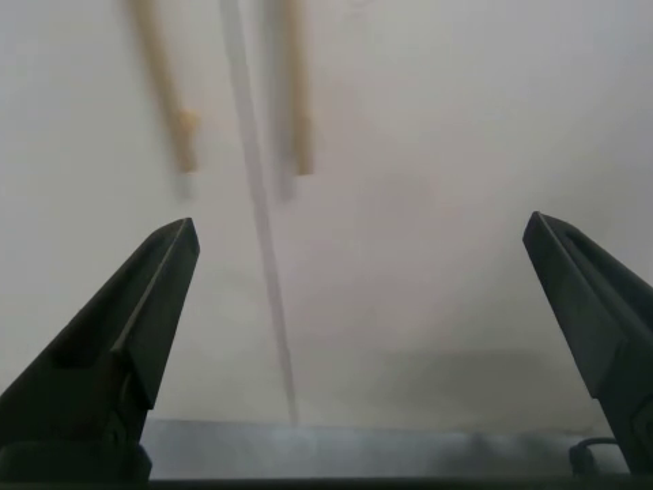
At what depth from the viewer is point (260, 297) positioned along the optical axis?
1.442ft

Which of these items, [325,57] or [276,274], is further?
[276,274]

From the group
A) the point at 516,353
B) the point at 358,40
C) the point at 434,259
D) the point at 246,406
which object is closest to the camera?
the point at 358,40

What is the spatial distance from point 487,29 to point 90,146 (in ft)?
0.910

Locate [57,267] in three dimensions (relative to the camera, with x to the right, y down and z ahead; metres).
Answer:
(-0.253, 0.021, 0.416)

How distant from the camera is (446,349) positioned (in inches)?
19.49

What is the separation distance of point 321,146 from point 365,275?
0.143 meters

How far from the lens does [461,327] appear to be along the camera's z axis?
1.519 feet

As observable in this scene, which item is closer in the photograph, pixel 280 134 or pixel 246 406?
pixel 280 134

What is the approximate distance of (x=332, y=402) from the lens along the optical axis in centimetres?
61.0

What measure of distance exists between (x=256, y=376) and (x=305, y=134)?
14.11 inches

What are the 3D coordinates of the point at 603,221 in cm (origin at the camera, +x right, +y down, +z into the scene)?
(22.4, -1.9, 35.1)

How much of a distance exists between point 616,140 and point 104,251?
421 millimetres

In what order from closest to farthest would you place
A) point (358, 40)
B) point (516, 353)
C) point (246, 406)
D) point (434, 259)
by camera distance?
1. point (358, 40)
2. point (434, 259)
3. point (516, 353)
4. point (246, 406)

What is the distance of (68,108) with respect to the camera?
29.9 cm

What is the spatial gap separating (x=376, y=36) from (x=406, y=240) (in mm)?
171

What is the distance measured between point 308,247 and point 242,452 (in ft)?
1.742

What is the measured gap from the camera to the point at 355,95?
0.285 metres

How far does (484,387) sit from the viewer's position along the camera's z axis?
0.557 meters

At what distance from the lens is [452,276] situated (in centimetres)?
40.7

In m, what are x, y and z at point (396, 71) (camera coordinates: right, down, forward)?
(0.044, -0.107, 0.272)

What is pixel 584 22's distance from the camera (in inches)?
9.78
